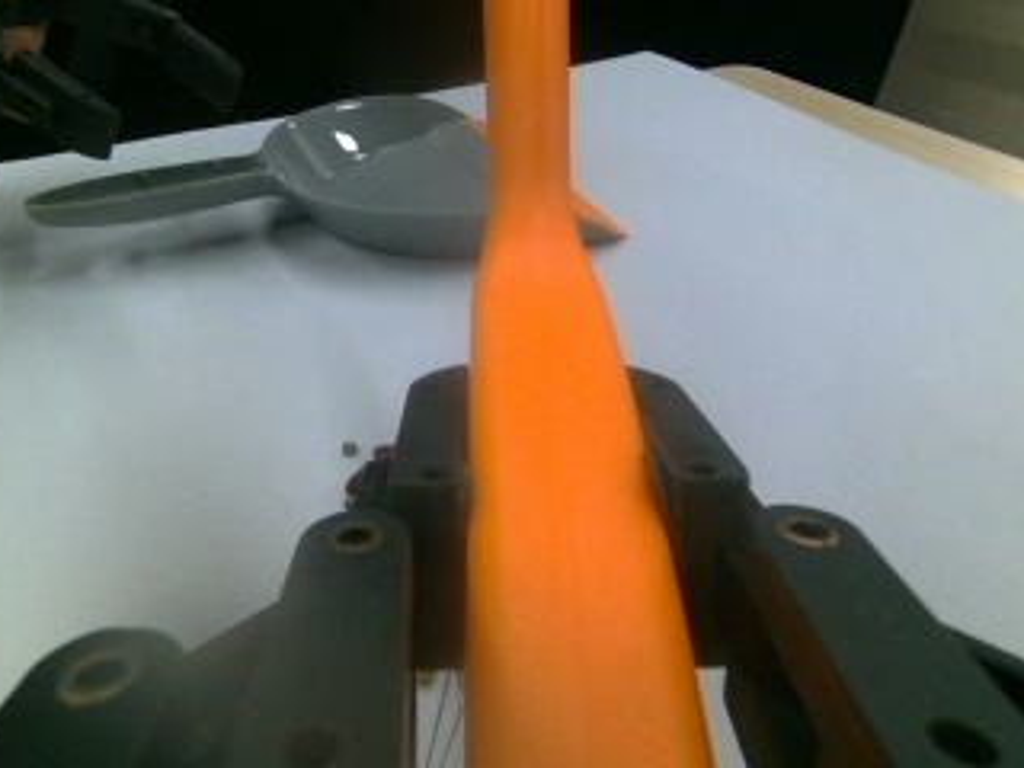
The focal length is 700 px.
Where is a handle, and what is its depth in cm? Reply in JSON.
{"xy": [174, 190], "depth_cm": 31.1}
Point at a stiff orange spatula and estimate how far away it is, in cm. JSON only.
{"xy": [584, 683], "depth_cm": 6.3}
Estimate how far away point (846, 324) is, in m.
0.27
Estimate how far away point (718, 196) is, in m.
0.36
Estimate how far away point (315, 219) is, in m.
0.32
